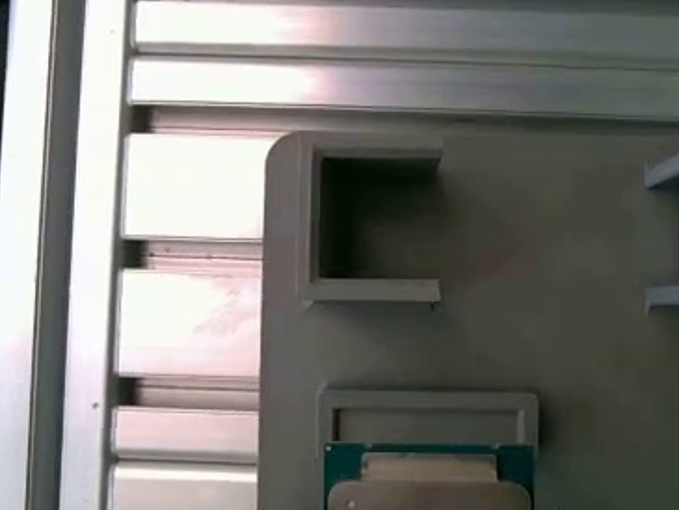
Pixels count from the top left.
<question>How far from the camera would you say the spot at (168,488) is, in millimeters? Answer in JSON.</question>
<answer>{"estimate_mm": 215}</answer>
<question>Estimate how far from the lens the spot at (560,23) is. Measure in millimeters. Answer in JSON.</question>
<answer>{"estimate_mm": 215}</answer>
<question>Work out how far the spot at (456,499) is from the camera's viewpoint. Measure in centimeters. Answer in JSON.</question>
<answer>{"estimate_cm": 15.3}</answer>
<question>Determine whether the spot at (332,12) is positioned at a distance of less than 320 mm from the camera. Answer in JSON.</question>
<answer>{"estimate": true}</answer>
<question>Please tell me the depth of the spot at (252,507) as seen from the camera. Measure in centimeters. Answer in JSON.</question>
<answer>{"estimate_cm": 21.2}</answer>
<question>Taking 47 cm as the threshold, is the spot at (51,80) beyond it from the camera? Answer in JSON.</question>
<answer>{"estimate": false}</answer>
